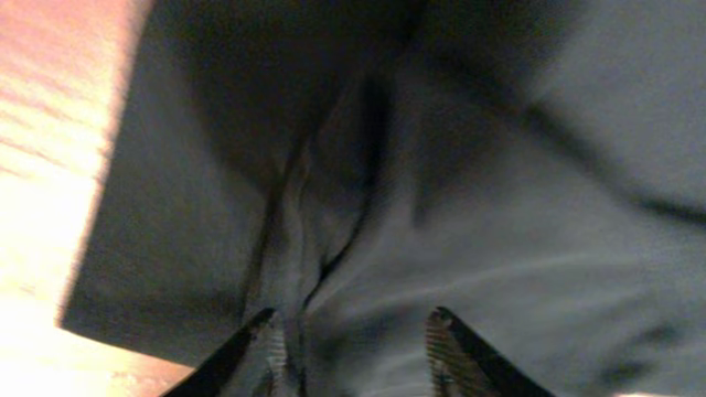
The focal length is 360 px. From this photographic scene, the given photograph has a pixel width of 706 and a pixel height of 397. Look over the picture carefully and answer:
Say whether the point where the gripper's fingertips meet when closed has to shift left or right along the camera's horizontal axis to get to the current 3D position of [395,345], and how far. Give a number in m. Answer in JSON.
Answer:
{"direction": "right", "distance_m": 0.020}

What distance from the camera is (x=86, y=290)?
126 mm

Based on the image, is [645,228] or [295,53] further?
[645,228]

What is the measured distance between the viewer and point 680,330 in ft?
0.63

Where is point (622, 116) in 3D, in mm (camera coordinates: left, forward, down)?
(-102, 135, -32)

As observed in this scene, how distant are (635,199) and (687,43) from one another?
0.200 feet

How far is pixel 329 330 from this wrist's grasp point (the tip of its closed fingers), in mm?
70

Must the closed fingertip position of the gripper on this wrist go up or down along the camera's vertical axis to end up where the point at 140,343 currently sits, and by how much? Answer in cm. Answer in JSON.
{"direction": "down", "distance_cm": 2.3}

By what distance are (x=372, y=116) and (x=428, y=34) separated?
0.03 metres

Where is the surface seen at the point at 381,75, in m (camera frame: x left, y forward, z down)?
(-0.008, 0.114, -0.039)

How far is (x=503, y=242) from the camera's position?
15.0 cm

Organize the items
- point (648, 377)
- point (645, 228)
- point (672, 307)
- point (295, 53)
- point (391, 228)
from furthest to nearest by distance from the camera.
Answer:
point (648, 377), point (672, 307), point (645, 228), point (391, 228), point (295, 53)

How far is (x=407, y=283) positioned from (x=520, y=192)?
0.193ft

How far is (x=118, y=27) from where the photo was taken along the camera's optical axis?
9.7 cm

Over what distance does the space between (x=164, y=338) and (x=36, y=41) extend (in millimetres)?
107

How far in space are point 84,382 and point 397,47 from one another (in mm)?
173

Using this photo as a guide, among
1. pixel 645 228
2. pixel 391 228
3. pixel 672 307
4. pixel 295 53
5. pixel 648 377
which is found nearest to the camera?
pixel 295 53

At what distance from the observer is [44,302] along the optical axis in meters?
0.12

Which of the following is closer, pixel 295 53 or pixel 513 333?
pixel 295 53

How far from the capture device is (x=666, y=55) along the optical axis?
0.13 m

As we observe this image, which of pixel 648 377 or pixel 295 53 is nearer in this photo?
pixel 295 53

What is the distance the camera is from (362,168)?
126mm

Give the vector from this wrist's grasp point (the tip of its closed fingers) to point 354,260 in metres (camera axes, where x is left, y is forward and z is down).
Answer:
(-0.001, 0.045, -0.010)

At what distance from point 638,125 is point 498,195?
0.06m

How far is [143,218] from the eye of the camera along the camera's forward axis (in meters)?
0.12

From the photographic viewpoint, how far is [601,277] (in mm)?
169

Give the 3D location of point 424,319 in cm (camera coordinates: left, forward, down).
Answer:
(-3.1, 16.3, 5.5)
